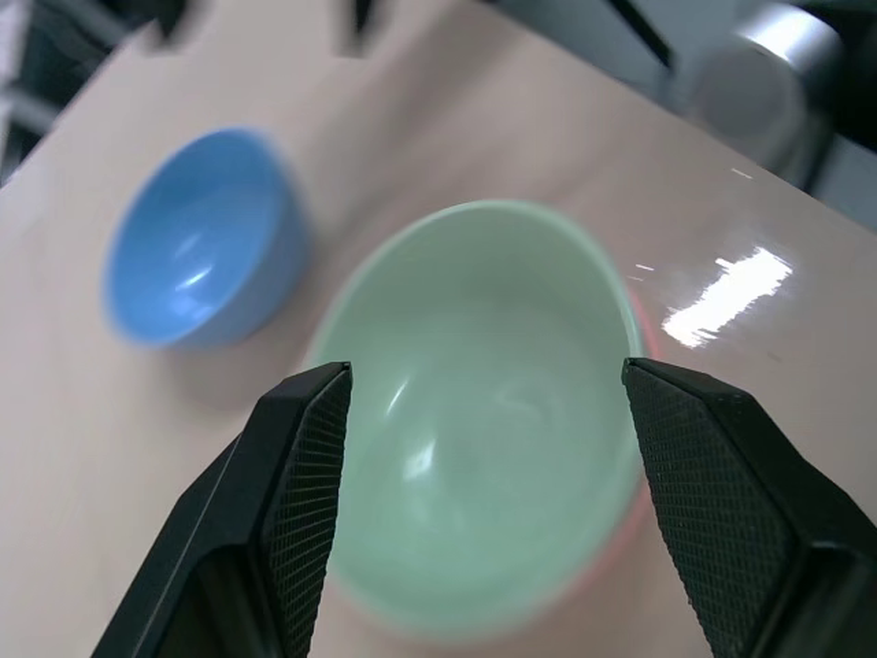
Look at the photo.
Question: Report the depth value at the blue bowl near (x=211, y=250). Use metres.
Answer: Close to 0.35 m.

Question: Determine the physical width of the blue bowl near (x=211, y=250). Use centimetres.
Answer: I'd estimate 13 cm.

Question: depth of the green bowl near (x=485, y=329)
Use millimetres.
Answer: Depth: 237 mm.

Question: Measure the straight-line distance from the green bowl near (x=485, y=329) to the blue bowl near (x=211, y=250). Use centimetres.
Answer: Just about 21 cm.

